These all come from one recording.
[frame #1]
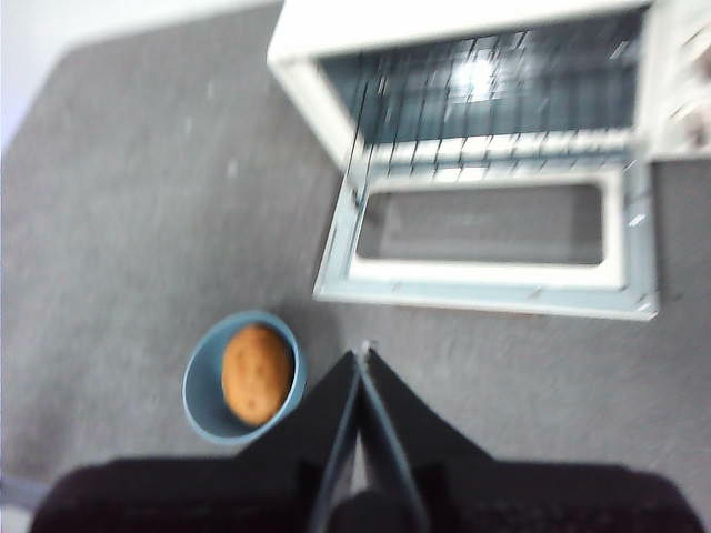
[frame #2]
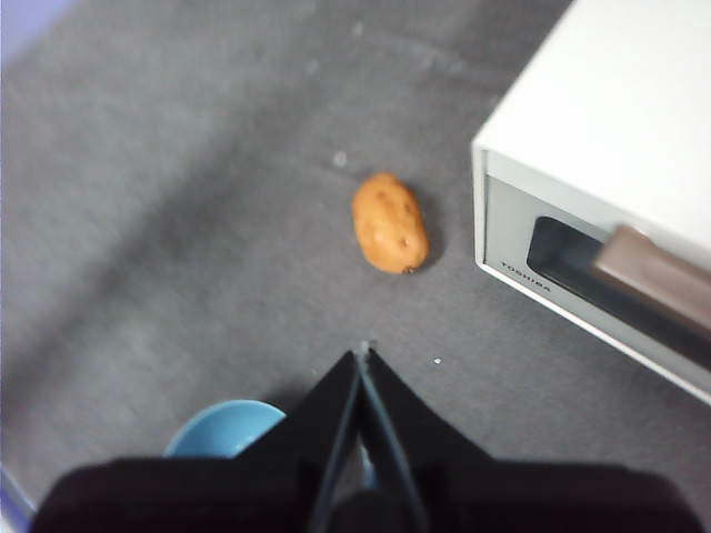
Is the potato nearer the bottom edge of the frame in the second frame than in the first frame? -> no
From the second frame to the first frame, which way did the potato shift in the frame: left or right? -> left
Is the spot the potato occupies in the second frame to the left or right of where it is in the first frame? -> right
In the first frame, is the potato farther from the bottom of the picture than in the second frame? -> no
